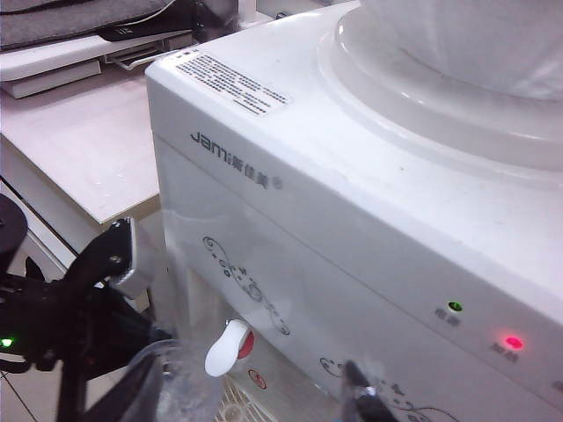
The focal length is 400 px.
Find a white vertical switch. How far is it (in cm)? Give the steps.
Position in the image: (226, 347)
Edge pixels: (212, 375), (240, 320)
Apparent span = sqrt((240 - 212)**2 + (375 - 320)**2) = 62 px
Actual span ~ 4.4 cm
Distance = focal length * actual span / apparent span = 400 * 4.4 / 62 = 28.4 cm
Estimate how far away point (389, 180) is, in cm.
18.0
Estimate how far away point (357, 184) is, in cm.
17.7
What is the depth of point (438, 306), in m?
0.167
